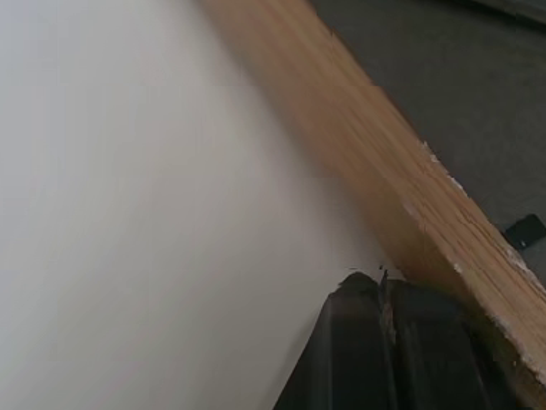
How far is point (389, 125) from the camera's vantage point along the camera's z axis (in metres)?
0.092

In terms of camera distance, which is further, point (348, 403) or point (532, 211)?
point (532, 211)

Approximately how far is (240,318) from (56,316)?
0.108 ft

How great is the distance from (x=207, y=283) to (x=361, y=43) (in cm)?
5.5

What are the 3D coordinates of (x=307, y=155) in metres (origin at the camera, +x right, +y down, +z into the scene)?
(0.007, -0.010, 0.116)

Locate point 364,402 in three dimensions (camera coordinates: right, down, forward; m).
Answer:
(0.010, 0.022, 0.061)

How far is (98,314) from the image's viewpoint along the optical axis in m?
0.105

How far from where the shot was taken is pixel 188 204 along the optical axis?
116 millimetres

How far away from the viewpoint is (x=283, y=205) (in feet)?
0.372

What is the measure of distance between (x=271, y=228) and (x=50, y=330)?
0.044 m

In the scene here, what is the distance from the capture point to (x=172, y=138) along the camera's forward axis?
0.406 ft

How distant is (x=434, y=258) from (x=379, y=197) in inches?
0.57

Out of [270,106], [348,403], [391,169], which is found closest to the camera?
[348,403]

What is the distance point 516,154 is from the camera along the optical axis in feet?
0.323

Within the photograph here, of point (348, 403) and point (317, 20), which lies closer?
point (348, 403)

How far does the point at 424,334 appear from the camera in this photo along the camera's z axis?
0.225ft

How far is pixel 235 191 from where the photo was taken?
0.383 ft

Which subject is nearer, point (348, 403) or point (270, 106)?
point (348, 403)

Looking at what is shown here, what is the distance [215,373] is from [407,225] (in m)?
0.042

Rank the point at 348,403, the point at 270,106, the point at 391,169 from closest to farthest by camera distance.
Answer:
the point at 348,403, the point at 391,169, the point at 270,106

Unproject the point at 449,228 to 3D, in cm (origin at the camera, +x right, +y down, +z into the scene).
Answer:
(2.6, 0.3, 8.2)

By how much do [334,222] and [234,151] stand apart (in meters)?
0.027

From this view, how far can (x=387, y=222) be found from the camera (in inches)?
3.55
